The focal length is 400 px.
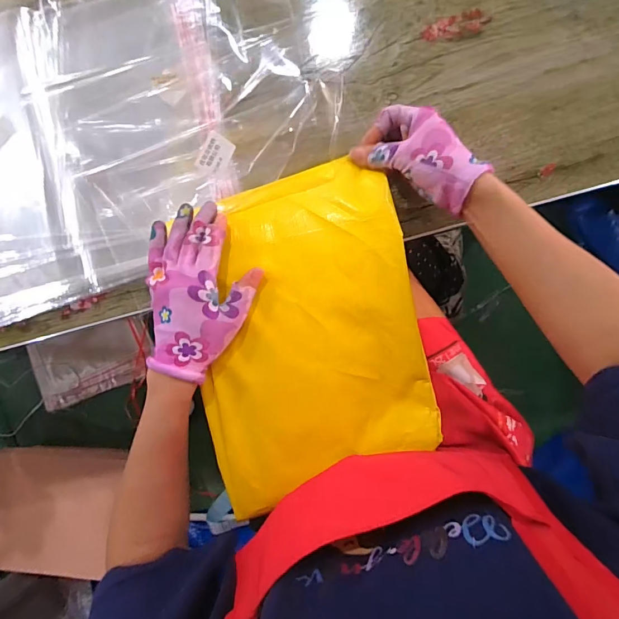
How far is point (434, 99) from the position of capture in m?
0.446

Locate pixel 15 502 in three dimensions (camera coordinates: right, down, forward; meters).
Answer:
(-0.667, 0.439, 0.909)

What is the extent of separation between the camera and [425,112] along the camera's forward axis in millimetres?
385

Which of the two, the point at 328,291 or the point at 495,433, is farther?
the point at 495,433

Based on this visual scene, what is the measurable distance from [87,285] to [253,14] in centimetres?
38.8

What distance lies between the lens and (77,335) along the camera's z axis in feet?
3.177

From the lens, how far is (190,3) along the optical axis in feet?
1.586

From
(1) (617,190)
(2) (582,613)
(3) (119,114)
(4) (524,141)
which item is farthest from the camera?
(1) (617,190)

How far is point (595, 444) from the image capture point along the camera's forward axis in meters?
0.287

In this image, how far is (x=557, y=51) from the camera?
433 mm

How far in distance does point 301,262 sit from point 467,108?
0.854ft

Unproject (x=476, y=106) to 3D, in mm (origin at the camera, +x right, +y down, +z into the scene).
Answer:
(185, -225, 444)

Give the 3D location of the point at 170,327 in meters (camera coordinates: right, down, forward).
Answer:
(-0.131, 0.017, 0.377)

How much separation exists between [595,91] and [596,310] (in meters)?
0.258

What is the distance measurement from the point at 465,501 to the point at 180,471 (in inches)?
10.41

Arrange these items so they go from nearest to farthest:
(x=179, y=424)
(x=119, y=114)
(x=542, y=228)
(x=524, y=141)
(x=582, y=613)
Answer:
(x=582, y=613) < (x=542, y=228) < (x=179, y=424) < (x=524, y=141) < (x=119, y=114)

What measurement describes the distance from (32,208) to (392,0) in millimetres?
505

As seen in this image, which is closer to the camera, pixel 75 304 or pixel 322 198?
pixel 322 198

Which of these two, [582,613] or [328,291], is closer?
[582,613]

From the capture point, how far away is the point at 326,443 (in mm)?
393

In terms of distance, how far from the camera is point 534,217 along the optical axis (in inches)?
13.76

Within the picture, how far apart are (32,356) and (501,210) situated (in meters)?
1.113

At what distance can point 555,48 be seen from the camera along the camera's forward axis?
0.433 metres
